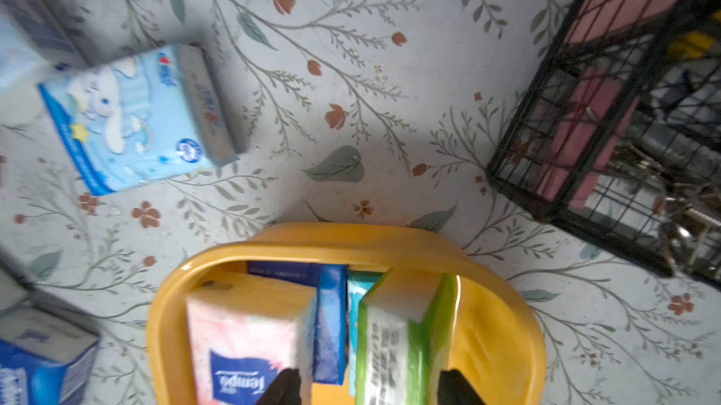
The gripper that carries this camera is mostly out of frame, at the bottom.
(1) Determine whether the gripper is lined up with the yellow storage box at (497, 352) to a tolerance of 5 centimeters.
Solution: nope
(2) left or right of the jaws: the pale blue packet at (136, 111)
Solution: left
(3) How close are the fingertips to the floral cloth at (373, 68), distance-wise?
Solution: 13.7 centimeters
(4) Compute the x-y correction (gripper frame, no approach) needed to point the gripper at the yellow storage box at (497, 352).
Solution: right 6.1 centimeters / down 3.3 centimeters
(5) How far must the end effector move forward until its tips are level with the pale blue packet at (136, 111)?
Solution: 8.1 centimeters
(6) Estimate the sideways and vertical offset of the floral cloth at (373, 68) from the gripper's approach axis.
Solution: left 0.1 centimeters / up 8.5 centimeters
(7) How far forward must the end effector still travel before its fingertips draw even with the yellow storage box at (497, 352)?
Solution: 4.1 centimeters
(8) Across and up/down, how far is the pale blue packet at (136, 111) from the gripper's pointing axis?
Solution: left 11.3 centimeters / up 6.9 centimeters
